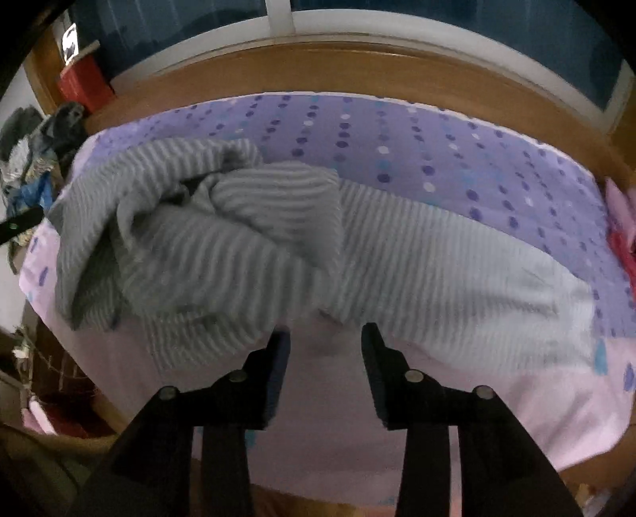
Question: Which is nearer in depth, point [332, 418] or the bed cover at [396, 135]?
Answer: Point [332, 418], I think.

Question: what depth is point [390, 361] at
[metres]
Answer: Somewhere near 0.086 meters.

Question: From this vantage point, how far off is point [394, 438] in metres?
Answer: 0.112 meters.

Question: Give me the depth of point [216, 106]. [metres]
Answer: Around 0.288 meters.

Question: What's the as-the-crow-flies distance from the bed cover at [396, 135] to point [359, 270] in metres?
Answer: Estimated: 0.167 meters.

